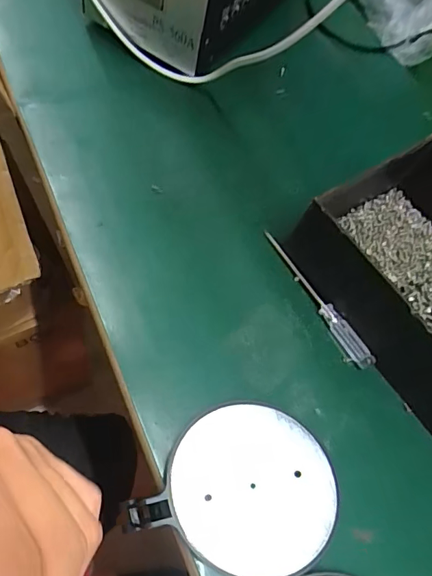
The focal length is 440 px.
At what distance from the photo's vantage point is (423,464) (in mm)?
290

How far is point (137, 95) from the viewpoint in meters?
0.40

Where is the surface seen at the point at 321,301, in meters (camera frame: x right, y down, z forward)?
(0.066, 0.015, 0.323)

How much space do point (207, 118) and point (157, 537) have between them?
77.7cm

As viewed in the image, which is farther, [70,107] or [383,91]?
[383,91]

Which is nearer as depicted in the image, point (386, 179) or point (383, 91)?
point (386, 179)

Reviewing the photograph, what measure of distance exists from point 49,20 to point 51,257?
49.5 centimetres

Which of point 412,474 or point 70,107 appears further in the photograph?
point 70,107

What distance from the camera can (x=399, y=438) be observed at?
0.29 metres

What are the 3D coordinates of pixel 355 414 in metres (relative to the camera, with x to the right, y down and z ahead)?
(0.084, 0.086, 0.297)

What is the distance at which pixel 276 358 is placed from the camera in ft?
0.99

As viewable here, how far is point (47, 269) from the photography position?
2.027 ft

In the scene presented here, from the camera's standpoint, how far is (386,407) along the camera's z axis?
0.998ft

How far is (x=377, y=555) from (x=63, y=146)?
361mm

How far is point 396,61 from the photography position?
1.558ft

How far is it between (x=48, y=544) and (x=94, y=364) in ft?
2.23

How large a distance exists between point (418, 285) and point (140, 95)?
267mm

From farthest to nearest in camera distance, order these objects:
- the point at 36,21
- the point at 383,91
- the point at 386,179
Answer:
the point at 36,21, the point at 383,91, the point at 386,179

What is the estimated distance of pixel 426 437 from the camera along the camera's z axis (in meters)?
0.30

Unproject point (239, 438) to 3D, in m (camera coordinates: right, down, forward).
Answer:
(0.011, 0.094, 0.262)

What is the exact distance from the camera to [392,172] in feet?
1.20

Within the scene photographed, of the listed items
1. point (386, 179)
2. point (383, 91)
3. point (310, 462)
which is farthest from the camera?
point (383, 91)

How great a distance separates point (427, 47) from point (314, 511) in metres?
0.40
